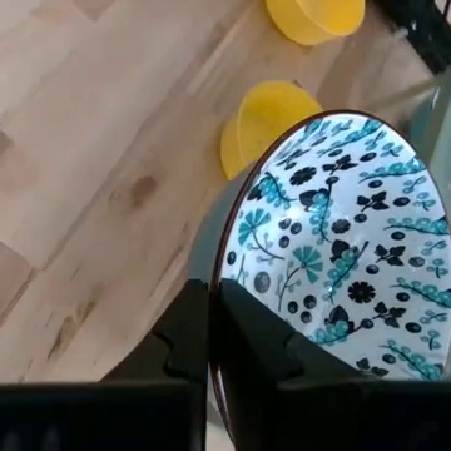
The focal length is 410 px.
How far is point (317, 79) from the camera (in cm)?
46.7
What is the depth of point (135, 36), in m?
0.36
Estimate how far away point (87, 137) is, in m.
0.33
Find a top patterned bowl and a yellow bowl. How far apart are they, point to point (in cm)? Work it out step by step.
Top patterned bowl: pixel (336, 244), depth ≈ 17.2 cm
Yellow bowl: pixel (311, 25), depth ≈ 41.5 cm
Gap in the image plane ≈ 22.7 cm
Depth gap = 41.5 − 17.2 = 24.3 cm
Total distance = √(gap in the image plane² + depth gap²) = √(22.7² + 24.3²) = 33.3 cm
